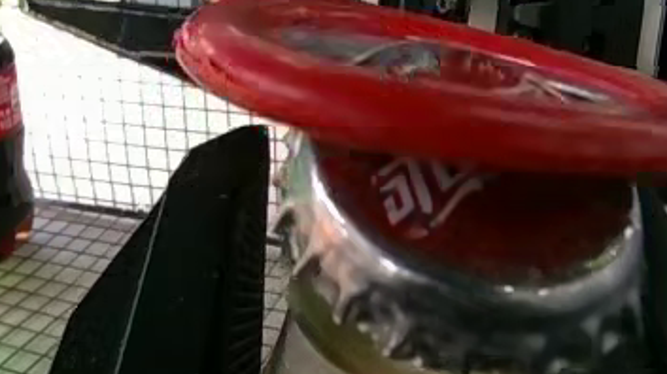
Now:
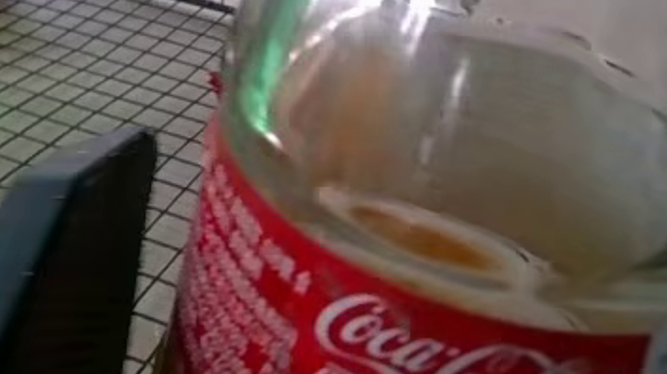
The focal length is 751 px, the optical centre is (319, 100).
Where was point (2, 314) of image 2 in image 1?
out of view
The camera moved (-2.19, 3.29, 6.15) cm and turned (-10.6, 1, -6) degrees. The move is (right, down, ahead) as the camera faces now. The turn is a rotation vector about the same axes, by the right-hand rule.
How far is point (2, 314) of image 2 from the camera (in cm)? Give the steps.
In image 1: out of view, so can't triangulate
Estimated depth ~ 6.1 cm
